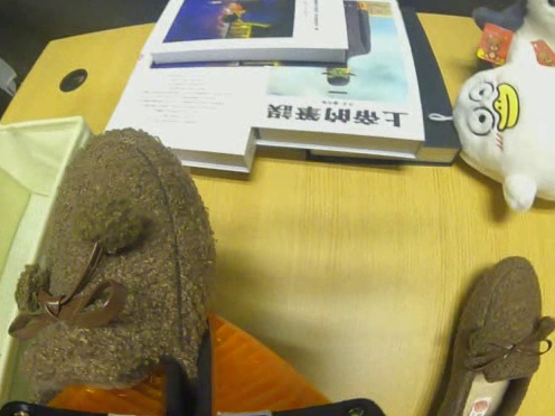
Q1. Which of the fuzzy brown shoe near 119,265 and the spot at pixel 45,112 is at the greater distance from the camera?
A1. The spot at pixel 45,112

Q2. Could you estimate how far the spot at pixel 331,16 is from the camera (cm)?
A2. Approx. 36.9 cm

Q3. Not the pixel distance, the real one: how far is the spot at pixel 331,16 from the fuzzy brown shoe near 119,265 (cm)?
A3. Approx. 39.3 cm

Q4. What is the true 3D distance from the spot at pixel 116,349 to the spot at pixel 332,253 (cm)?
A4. Approx. 28.7 cm

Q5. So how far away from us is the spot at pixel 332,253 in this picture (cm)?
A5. Approx. 36.6 cm

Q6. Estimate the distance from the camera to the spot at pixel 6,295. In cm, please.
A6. Approx. 35.5 cm

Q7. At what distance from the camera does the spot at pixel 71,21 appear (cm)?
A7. Approx. 59.9 cm

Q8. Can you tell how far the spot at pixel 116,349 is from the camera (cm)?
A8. Approx. 9.7 cm

